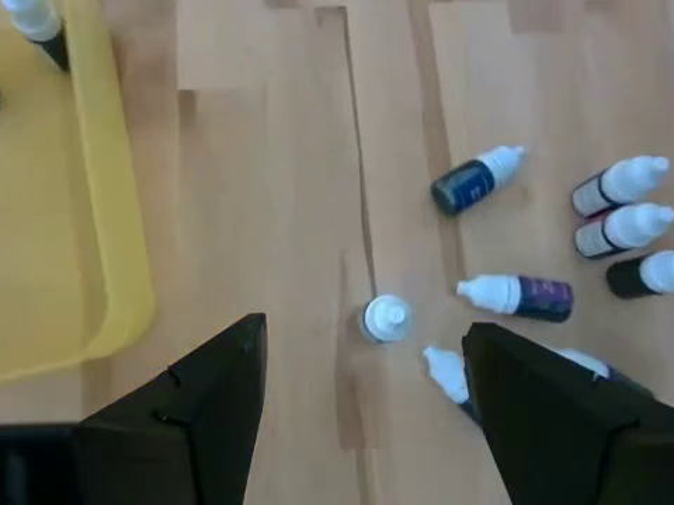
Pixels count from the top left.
Quick one: the spot at pixel (197, 274) or the spot at pixel (523, 364), which is farther out from the camera?

the spot at pixel (197, 274)

Guess how far the spot at pixel (396, 124) is from the lens. Report lengths in inches.

~9.0 inches

Depth to the spot at pixel (139, 331), please. Report lengths in inches.

~7.8 inches

Camera-wise, the spot at pixel (347, 121) or the spot at pixel (122, 328), which is closer?

the spot at pixel (122, 328)

What distance separates the spot at pixel (288, 368) from the camera? Report lengths in inches.

~7.9 inches

I need the actual distance from the spot at pixel (122, 328) to the spot at pixel (523, 364), not the on-screen one. Report lengths in inches.

~6.6 inches

